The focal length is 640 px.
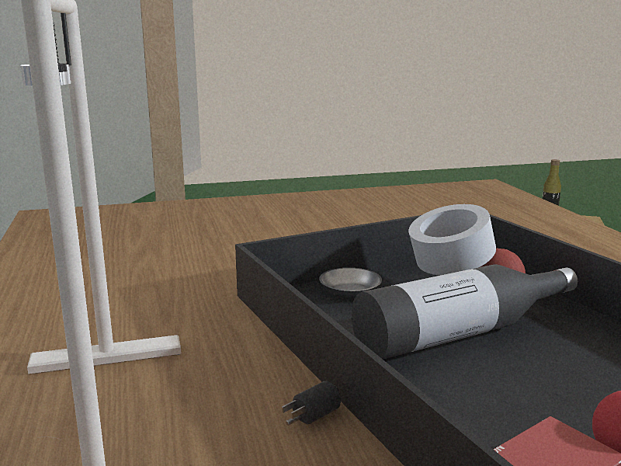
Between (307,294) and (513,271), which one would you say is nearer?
(513,271)

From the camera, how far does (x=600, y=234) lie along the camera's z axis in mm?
1135

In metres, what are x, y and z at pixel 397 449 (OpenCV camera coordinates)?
(0.074, 0.185, 0.550)

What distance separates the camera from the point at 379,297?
0.69 m

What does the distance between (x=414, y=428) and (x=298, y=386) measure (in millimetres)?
172

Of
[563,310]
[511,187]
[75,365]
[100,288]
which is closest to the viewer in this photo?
[75,365]

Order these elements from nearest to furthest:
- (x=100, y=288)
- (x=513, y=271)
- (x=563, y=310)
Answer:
(x=100, y=288) → (x=513, y=271) → (x=563, y=310)

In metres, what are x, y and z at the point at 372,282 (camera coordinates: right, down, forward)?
(0.086, 0.068, 0.890)

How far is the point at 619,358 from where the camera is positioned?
2.333ft

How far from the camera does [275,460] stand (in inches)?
21.65

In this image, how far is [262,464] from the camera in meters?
0.55

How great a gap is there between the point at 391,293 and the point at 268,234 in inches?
18.88

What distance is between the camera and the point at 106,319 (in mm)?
697

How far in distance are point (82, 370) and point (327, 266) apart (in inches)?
20.71

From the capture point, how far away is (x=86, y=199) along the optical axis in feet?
2.14

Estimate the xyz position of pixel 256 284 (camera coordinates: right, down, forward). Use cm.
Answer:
(-6.8, 6.5, 80.7)

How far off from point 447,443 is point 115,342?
0.43 metres

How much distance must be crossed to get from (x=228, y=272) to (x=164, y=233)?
23.6 centimetres

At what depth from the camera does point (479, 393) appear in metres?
0.64

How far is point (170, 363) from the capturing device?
2.319 feet

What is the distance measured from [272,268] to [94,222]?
28.9cm

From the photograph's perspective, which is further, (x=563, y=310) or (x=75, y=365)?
(x=563, y=310)
